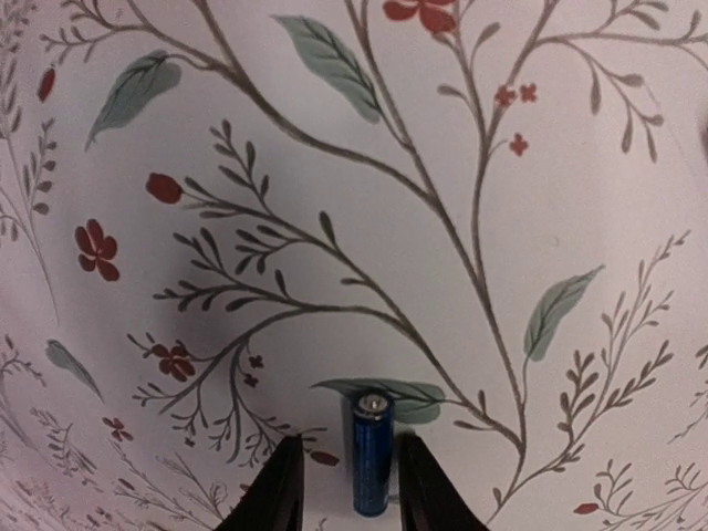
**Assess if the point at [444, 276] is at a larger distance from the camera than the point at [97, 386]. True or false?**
False.

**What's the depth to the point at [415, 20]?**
0.060 metres.

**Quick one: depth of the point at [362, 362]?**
0.085 metres.

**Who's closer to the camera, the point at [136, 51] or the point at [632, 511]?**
The point at [136, 51].

